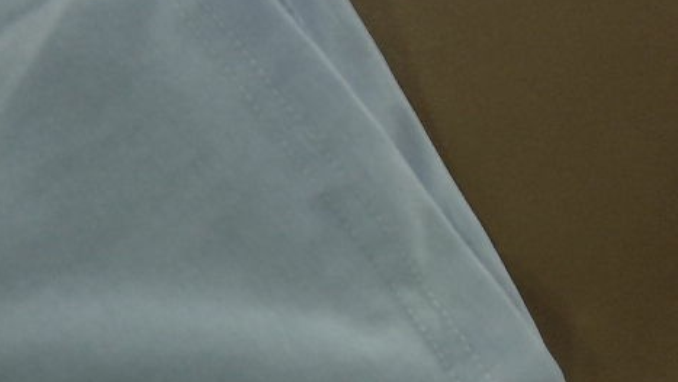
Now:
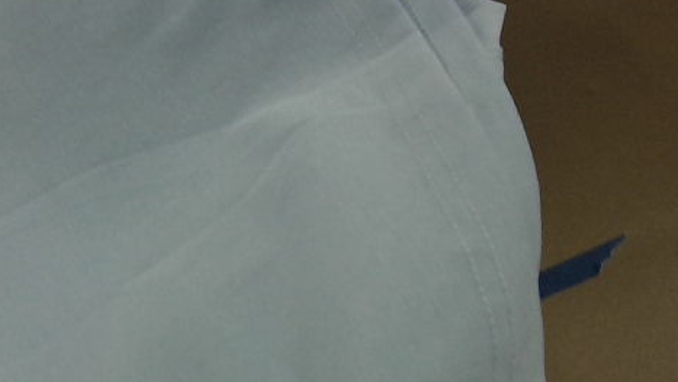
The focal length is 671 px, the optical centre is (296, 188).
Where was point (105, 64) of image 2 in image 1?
out of view
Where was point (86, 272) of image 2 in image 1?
out of view
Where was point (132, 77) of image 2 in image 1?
out of view
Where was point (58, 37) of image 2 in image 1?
out of view
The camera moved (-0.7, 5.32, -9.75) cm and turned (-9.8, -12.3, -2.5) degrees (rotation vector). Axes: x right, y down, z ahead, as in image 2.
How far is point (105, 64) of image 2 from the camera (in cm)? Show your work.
Match in image 1: out of view, so can't triangulate
Depth ≈ 26.7 cm
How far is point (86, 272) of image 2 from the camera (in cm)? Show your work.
Match in image 1: out of view, so can't triangulate
Depth ≈ 26.4 cm
